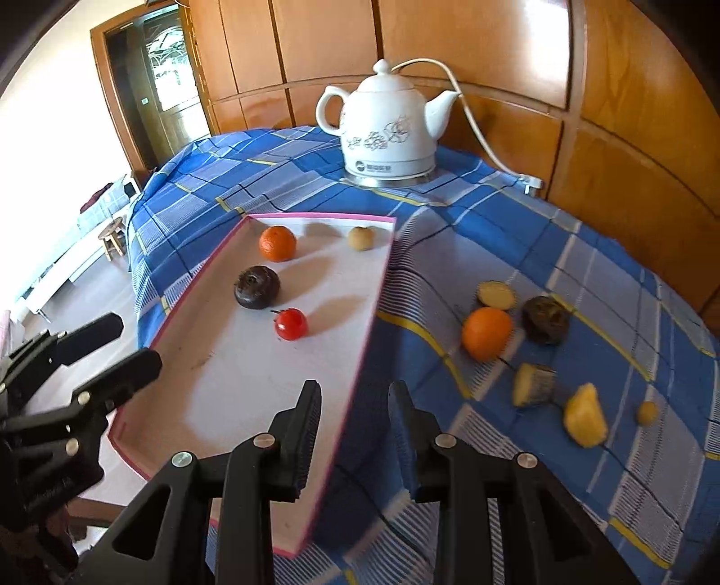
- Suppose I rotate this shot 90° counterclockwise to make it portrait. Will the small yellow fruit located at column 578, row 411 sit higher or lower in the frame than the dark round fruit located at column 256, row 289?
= higher
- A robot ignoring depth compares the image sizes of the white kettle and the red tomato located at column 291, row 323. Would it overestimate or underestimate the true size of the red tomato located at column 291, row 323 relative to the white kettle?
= overestimate
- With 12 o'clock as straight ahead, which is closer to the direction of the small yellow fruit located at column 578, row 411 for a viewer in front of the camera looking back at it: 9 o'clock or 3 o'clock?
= 9 o'clock
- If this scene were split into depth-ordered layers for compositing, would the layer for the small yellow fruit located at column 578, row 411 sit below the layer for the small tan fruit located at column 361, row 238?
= no
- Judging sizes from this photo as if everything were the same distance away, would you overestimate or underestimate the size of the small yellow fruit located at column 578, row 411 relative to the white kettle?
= overestimate
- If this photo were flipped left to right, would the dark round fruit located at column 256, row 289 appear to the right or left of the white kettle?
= right
